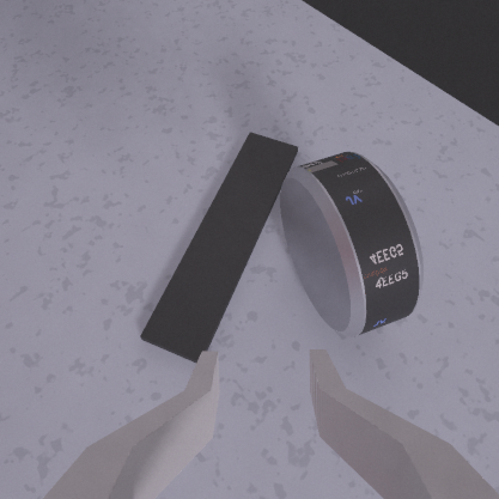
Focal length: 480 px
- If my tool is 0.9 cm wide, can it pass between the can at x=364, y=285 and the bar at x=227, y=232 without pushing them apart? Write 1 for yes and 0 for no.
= 1
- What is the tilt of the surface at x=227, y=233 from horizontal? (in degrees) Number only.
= 0
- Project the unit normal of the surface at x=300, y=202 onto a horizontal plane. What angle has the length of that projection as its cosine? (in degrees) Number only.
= 0
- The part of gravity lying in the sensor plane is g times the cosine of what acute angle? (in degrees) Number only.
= 62
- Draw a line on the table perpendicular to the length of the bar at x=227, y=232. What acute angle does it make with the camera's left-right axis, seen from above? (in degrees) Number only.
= 21
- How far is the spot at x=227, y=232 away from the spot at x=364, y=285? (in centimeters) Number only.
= 10.7
